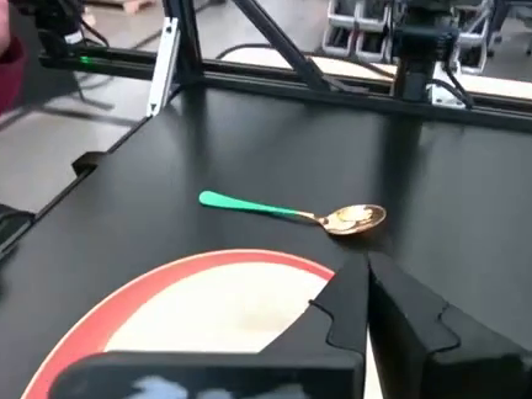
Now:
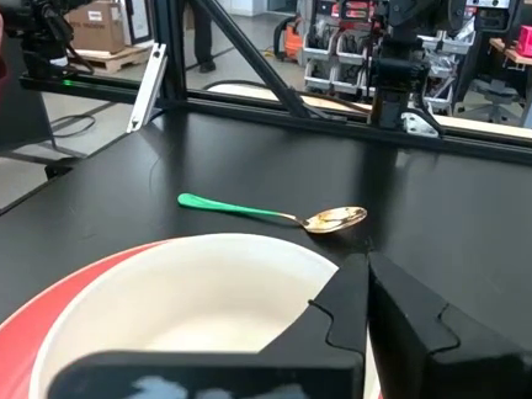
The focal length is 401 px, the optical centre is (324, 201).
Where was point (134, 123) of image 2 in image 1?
[153, 106]
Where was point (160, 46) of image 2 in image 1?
[172, 20]
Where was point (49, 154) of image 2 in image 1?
[78, 107]
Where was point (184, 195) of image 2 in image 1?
[205, 192]
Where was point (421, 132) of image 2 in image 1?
[448, 103]
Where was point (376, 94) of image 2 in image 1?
[399, 62]
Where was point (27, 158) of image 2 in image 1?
[58, 112]
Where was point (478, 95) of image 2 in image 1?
[517, 22]
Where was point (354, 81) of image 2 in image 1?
[380, 18]
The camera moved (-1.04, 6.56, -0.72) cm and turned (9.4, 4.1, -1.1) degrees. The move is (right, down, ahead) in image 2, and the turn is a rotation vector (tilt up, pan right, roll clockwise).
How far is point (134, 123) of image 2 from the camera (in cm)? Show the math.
Same point in image 1: (153, 106)
Lens distortion: small
Without the rotation = (153, 106) rotated by (-9.4, -4.1, 1.1) degrees = (124, 168)
Parallax in y = 168 - 123 = 45 px
Pixels from centre = 168 - 201 = -33 px
Depth = (focal length × move down - pixels from centre × move ahead) / parallax = (401 × 6.56 - (-33) × (-0.72)) / 45 = (2630.56 - 23.76) / 45 = 2606.8 / 45 = 57.9 cm
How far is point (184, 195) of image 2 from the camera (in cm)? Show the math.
Same point in image 1: (205, 192)
Lens distortion: small
Without the rotation = (205, 192) rotated by (-9.4, -4.1, 1.1) degrees = (171, 256)
Parallax in y = 256 - 195 = 61 px
Pixels from centre = 256 - 201 = 55 px
Depth = (focal length × move down - pixels from centre × move ahead) / parallax = (401 × 6.56 - 55 × (-0.72)) / 61 = (2630.56 - (-39.6)) / 61 = 2670.16 / 61 = 43.8 cm
